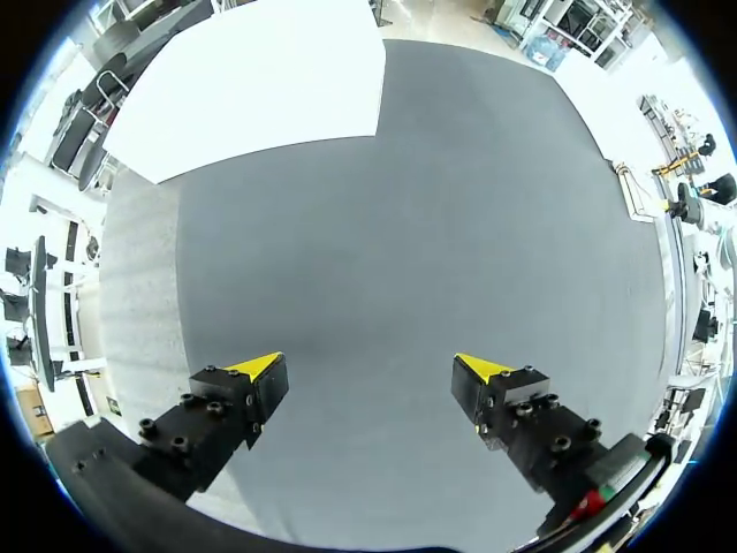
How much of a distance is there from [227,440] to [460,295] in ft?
0.908

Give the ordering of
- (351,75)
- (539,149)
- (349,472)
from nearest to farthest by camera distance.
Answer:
1. (351,75)
2. (349,472)
3. (539,149)

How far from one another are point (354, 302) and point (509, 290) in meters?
0.203

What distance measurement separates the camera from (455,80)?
1.100ft

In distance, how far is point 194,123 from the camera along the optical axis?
0.612ft

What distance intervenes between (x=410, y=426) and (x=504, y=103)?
575 millimetres

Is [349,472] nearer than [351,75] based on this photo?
No

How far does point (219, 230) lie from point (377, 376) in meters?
0.272

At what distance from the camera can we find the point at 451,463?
0.818 feet

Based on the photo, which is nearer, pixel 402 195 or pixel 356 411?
pixel 356 411

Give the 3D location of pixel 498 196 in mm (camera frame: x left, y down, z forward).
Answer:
(-186, -112, 301)

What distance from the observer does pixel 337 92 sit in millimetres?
207

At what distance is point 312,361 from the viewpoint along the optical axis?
0.263 m

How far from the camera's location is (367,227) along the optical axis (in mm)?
286

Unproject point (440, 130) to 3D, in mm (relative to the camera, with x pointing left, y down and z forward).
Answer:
(-110, -218, 312)

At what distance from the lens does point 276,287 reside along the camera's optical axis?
272mm

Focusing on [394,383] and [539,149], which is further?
[539,149]

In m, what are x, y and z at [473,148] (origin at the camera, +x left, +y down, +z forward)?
(-0.161, -0.193, 0.311)

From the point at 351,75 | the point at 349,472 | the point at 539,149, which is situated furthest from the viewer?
the point at 539,149

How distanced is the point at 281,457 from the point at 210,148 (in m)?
0.427

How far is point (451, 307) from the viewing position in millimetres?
278

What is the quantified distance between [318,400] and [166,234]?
1.069 feet

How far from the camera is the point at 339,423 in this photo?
254 mm
